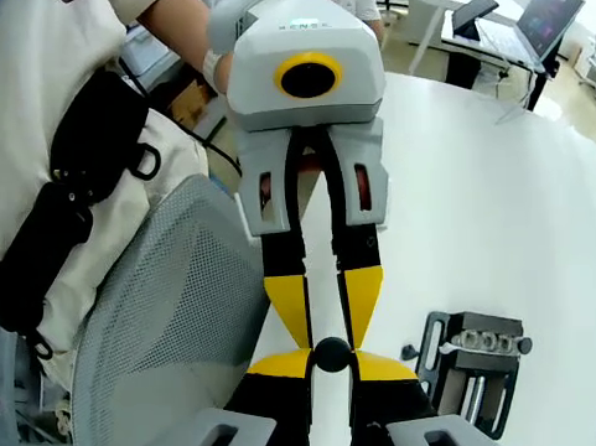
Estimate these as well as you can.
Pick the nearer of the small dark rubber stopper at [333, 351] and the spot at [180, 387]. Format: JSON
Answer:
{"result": "small dark rubber stopper at [333, 351]"}
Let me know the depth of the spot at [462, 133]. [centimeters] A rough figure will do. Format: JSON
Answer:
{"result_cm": 39}
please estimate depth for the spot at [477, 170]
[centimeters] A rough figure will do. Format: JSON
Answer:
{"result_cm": 35}
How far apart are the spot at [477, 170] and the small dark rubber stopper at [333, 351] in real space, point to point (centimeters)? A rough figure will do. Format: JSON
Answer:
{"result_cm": 39}
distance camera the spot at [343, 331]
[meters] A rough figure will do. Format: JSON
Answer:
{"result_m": 0.27}
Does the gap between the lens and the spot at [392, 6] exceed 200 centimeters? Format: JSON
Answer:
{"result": true}
